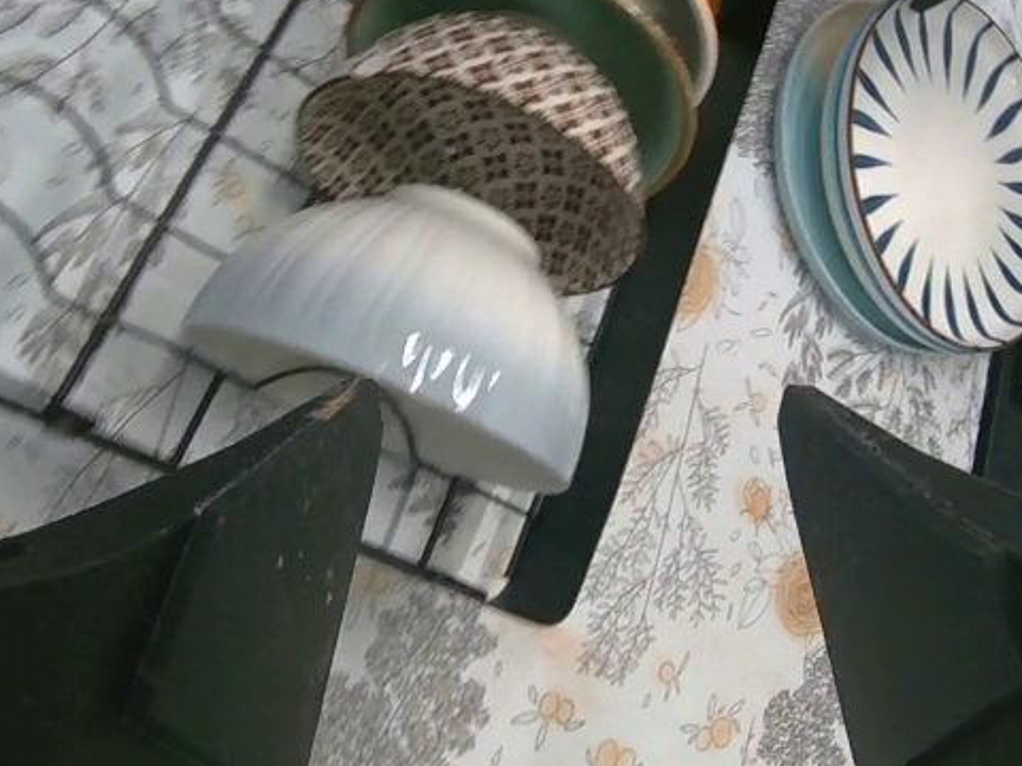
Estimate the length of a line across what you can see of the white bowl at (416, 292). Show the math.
Actual size ~ 9.8 cm
Edges: (252, 238), (589, 396)
Apparent size = sqrt((589 - 252)**2 + (396 - 238)**2) = 372 px
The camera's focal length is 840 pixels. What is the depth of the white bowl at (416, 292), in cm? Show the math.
Depth = focal length * actual size / apparent size = 840 * 9.8 / 372 = 22.1 cm
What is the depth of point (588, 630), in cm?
34.8
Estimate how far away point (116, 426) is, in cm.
27.0
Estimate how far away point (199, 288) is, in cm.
28.8
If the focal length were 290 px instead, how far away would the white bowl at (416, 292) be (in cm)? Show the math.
Depth = focal length * actual size / apparent size = 290 * 9.8 / 372 = 7.6 cm
